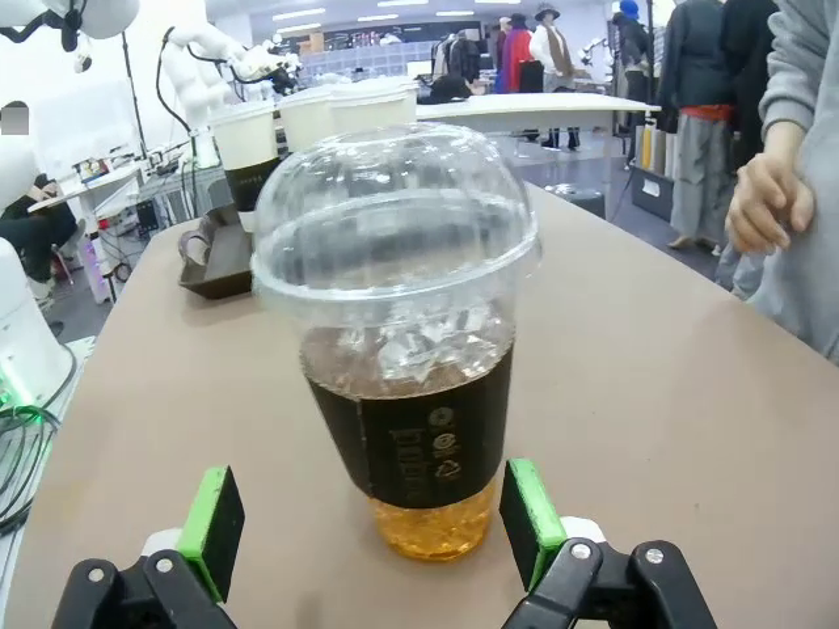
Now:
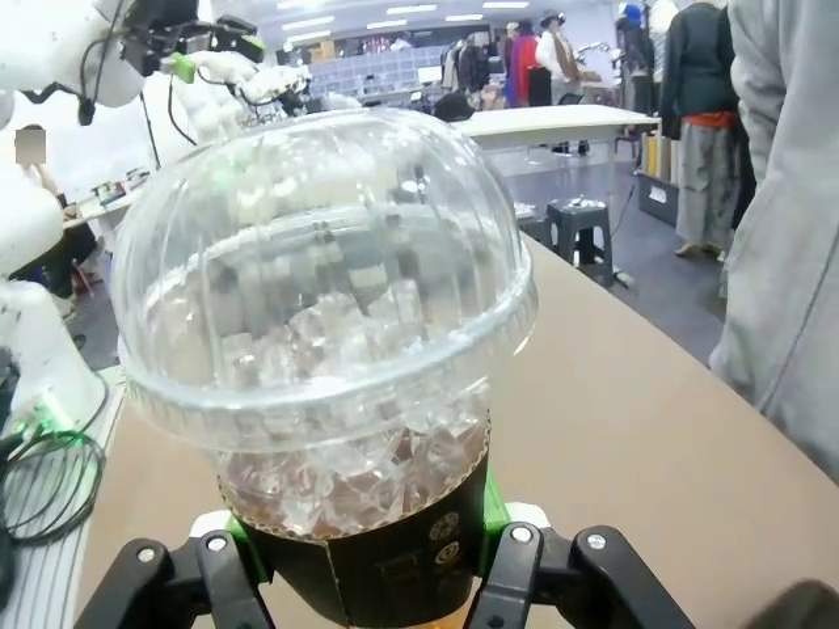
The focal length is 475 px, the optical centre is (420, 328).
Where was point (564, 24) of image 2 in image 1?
[558, 18]
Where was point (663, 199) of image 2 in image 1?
[657, 193]
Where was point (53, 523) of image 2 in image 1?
[5, 511]
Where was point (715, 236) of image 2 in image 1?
[710, 229]
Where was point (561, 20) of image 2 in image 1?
[556, 14]
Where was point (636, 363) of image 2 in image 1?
[702, 315]
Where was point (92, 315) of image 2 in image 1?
[72, 302]
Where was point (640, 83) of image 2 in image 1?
[634, 78]
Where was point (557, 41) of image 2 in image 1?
[551, 34]
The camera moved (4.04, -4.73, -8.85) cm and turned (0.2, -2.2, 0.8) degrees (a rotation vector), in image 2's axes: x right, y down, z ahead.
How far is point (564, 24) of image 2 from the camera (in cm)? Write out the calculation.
Same point in image 1: (558, 18)
Lens distortion: too large to triangulate
Depth by eye ≈ 479.5 cm
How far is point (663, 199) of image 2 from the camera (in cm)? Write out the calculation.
Same point in image 1: (657, 193)
Lens distortion: too large to triangulate
Depth by eye ≈ 304.5 cm
